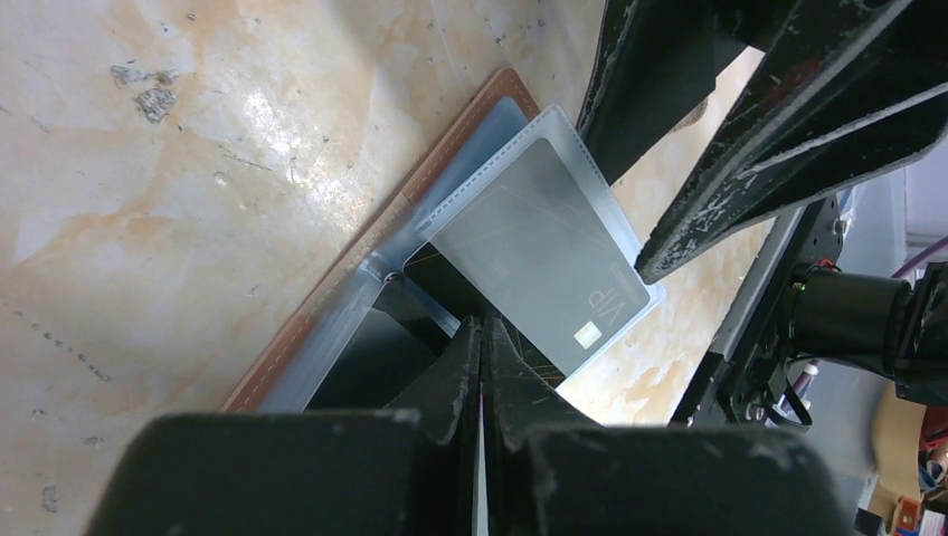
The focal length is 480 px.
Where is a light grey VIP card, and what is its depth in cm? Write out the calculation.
Pixel: (528, 228)
Opposite edges: (493, 303), (613, 196)
Span in the image = sqrt((613 - 493)^2 + (303 - 196)^2) = 161 px
True span ≈ 5.1 cm
Distance = focal length * true span / span in the image = 480 * 5.1 / 161 = 15.2 cm
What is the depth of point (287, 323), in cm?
12.6
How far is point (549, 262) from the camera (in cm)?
15.4
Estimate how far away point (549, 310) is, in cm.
16.3
